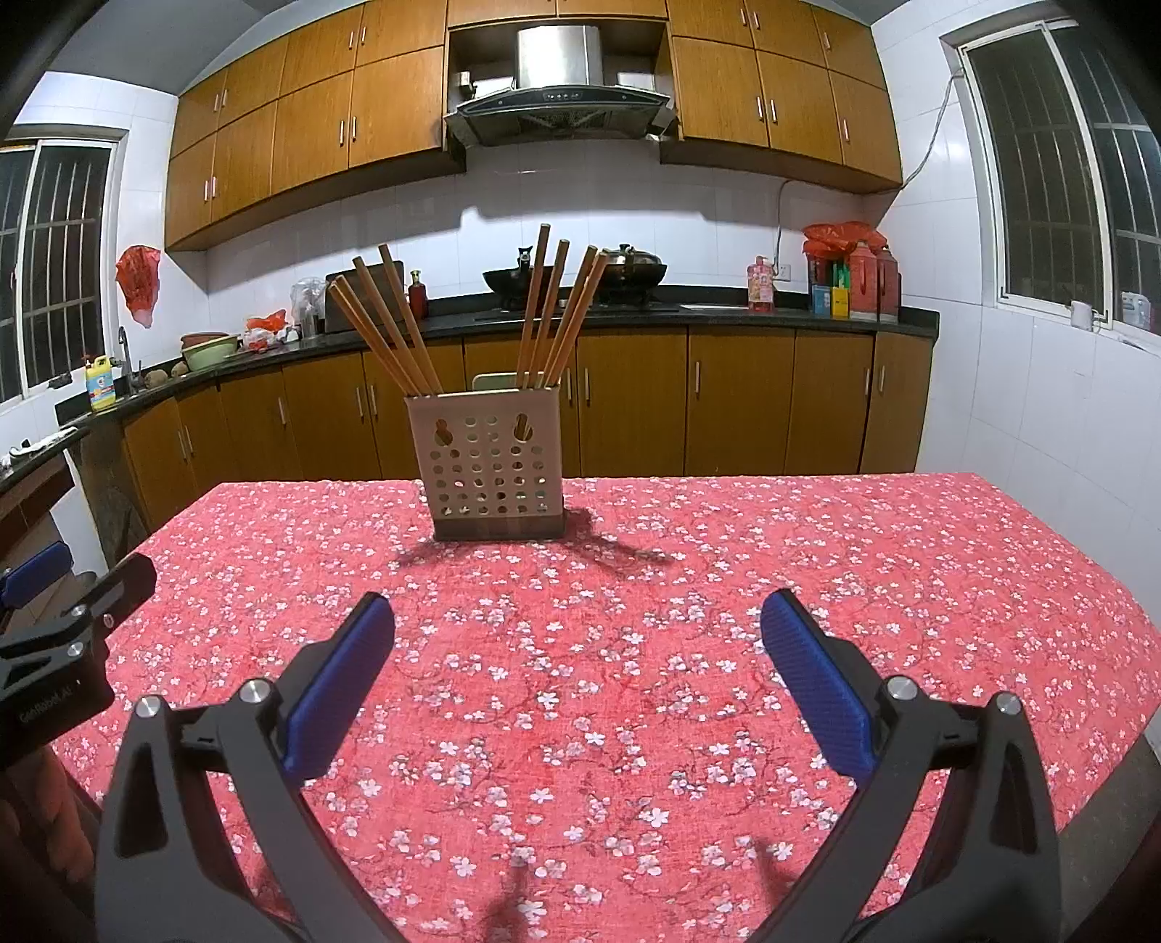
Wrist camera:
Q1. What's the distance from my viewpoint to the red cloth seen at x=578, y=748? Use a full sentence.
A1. The camera's distance to the red cloth seen at x=578, y=748 comes out to 21.0 cm.

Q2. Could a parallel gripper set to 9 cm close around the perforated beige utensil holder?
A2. no

